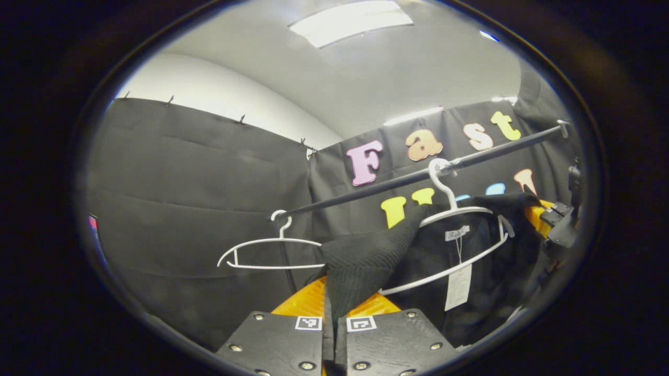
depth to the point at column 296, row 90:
84.6in
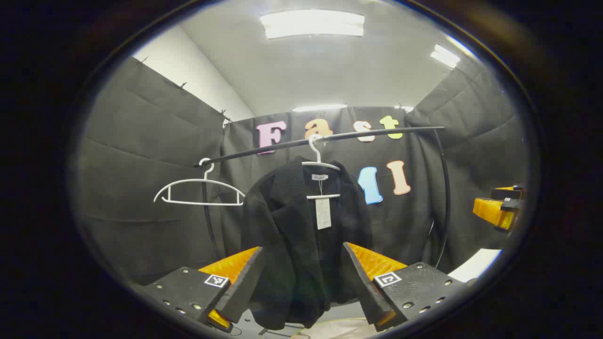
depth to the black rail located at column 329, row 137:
17.1in
